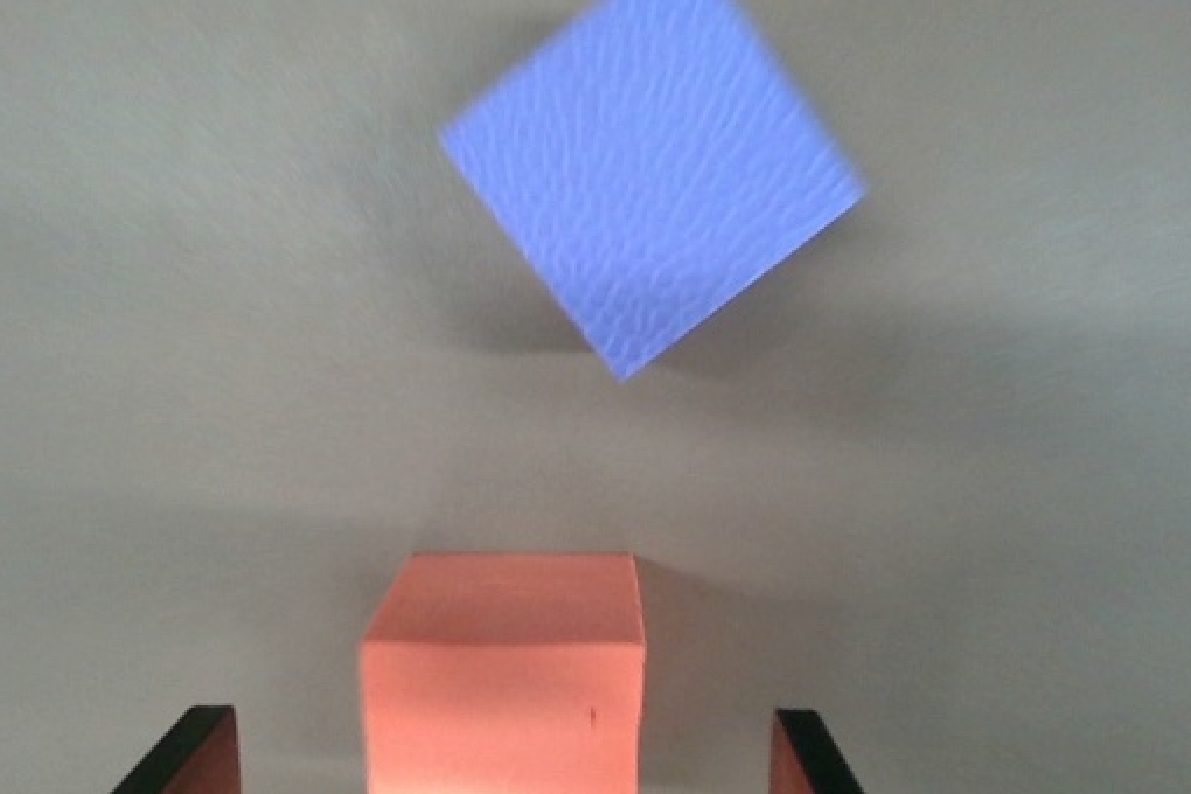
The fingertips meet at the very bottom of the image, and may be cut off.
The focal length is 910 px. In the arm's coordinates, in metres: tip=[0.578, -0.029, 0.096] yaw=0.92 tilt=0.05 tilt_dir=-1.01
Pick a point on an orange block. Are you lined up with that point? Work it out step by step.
Orange block: at (505, 725)
Going straight down, the gripper lands at: (517, 674)
Gap right in the image ≈ -0.003 m
Gap up in the image ≈ -0.013 m
Image right, in the arm's axes = (cos(yaw), sin(yaw)) = (cos(0.92), sin(0.92)) = (0.606, 0.796)
Image up, in the arm's axes = (-sin(yaw), cos(yaw)) = (-0.796, 0.606)
Move = gap right × image right + gap up × image up = -0.003 × (0.606, 0.796) + (-0.013) × (-0.796, 0.606) = (0.009, -0.010) m
Goal = tip + move = (0.578, -0.029) + (0.009, -0.010) = (0.587, -0.039) m
Distance to move = √(0.009² + (-0.010)²) = 0.013 m
Lined up (within 0.02 m)? 0.013 < 0.02, so yes
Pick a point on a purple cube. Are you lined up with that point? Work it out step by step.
Purple cube: at (650, 155)
Going straight down, the gripper lands at: (517, 674)
Gap right in the image ≈ 0.028 m
Gap up in the image ≈ 0.110 m
Image right, in the arm's axes = (cos(yaw), sin(yaw)) = (cos(0.92), sin(0.92)) = (0.606, 0.796)
Image up, in the arm's axes = (-sin(yaw), cos(yaw)) = (-0.796, 0.606)
Move = gap right × image right + gap up × image up = 0.028 × (0.606, 0.796) + 0.110 × (-0.796, 0.606) = (-0.071, 0.089) m
Goal = tip + move = (0.578, -0.029) + (-0.071, 0.089) = (0.507, 0.060) m
Distance to move = √((-0.071)² + 0.089²) = 0.114 m
Lined up (within 0.02 m)? 0.114 ≥ 0.02, so no
